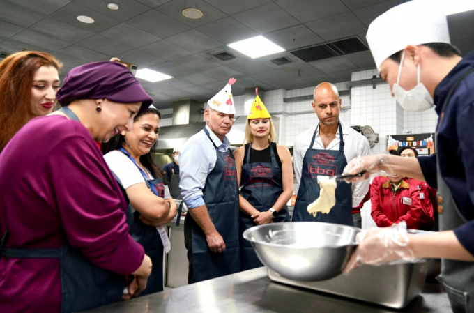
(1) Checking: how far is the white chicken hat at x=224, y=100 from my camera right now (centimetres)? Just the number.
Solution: 286
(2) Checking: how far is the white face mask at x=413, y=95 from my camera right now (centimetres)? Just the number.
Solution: 136
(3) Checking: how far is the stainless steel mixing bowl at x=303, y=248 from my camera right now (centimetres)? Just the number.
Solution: 124
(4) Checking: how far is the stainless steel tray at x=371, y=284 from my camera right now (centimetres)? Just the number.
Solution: 135
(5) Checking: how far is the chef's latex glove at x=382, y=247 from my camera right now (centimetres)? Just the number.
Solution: 120
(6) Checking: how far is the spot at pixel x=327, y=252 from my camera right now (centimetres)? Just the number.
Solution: 123
